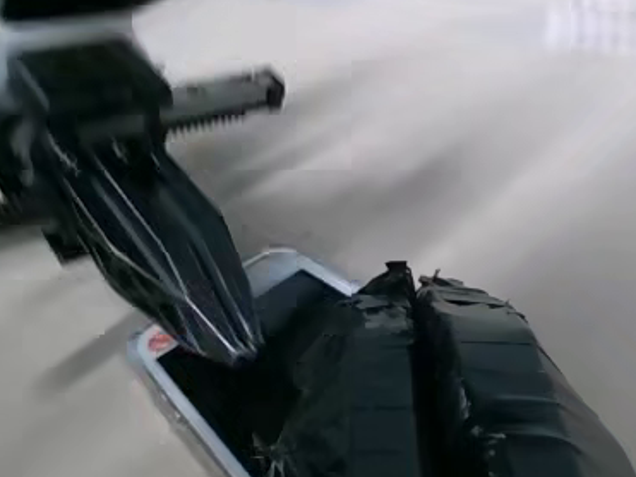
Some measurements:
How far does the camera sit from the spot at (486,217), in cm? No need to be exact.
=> 19 cm
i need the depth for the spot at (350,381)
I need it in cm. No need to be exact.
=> 7 cm
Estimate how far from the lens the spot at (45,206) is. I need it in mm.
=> 187 mm
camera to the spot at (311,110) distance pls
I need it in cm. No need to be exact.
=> 29 cm
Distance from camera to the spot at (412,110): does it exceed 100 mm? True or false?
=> true
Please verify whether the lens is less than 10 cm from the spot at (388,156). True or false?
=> false
